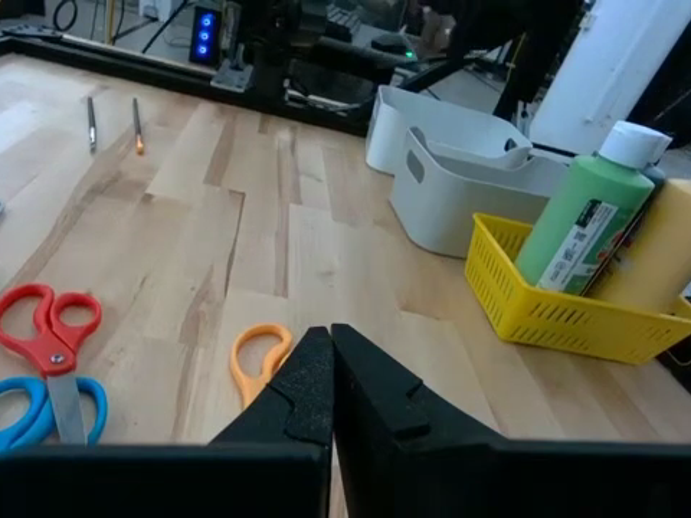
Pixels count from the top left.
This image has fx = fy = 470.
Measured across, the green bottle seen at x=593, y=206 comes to 5cm.
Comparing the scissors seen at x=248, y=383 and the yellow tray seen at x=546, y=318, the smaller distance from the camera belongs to the scissors.
